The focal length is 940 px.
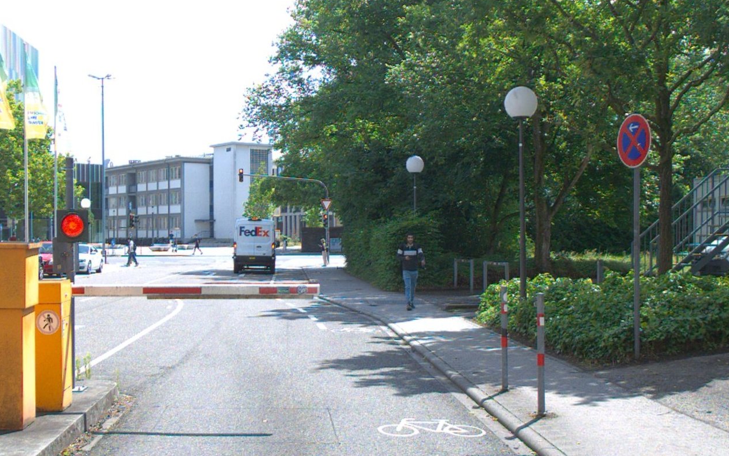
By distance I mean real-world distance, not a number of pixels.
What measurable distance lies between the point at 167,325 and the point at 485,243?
20538 mm

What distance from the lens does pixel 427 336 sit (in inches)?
593

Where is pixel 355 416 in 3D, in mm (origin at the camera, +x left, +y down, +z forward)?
(84, 1602, 8362)

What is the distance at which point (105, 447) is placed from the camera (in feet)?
22.5

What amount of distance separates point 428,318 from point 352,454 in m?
11.8

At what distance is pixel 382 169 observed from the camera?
38.1 metres

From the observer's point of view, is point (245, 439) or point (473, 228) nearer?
point (245, 439)

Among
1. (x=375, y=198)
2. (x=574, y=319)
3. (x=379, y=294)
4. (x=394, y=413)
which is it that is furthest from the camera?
(x=375, y=198)

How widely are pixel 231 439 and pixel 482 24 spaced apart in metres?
10.4

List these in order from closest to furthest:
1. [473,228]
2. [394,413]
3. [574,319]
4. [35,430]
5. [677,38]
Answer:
[35,430] < [394,413] < [574,319] < [677,38] < [473,228]

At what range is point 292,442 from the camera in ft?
24.1

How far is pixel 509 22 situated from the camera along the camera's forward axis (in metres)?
15.3

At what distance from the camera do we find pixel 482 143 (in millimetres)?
26245

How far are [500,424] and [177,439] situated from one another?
9.08ft

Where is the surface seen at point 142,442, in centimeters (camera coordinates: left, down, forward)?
(171, 158, 710)

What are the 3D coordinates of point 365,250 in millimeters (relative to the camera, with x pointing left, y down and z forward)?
(-29, 830, 37049)

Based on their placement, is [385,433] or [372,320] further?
[372,320]

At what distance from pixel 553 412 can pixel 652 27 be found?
9.64 meters

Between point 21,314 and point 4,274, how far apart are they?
314 mm

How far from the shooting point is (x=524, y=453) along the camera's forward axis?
705 cm

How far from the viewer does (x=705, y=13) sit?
1233 centimetres

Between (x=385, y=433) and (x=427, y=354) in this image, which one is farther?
(x=427, y=354)

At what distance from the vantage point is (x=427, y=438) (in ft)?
24.4
